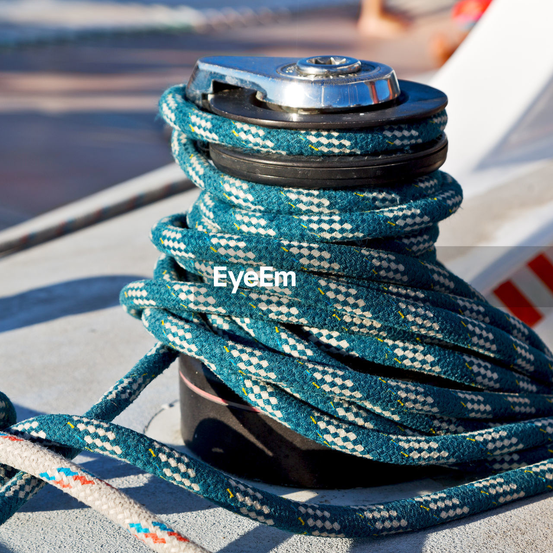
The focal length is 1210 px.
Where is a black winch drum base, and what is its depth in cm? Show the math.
Pixel: (267, 442)
Endpoints: (181, 407), (446, 471)
Span in pixels = √((446 − 181)² + (471 − 407)²) = 273 px
Actual span ≈ 13.9 cm
Depth = focal length × actual span / span in pixels = 1210 × 13.9 / 273 = 61.6 cm
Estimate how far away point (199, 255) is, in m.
0.590
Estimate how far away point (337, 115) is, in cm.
57.8
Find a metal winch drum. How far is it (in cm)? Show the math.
Pixel: (298, 109)
Endpoints: (265, 480), (322, 55)
Span in pixels = √((322 − 265)² + (480 − 55)²) = 429 px
Actual span ≈ 21.5 cm
Depth = focal length × actual span / span in pixels = 1210 × 21.5 / 429 = 60.6 cm
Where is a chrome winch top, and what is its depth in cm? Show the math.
Pixel: (308, 90)
Endpoints: (186, 86), (445, 100)
Span in pixels = √((445 − 186)² + (100 − 86)²) = 259 px
Actual span ≈ 12.7 cm
Depth = focal length × actual span / span in pixels = 1210 × 12.7 / 259 = 59.3 cm
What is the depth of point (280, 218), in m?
0.583
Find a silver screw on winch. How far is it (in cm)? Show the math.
Pixel: (328, 65)
Endpoints: (296, 65), (360, 65)
Span in pixels = 360 − 296 = 64 px
Actual span ≈ 3.2 cm
Depth = focal length × actual span / span in pixels = 1210 × 3.2 / 64 = 60.5 cm
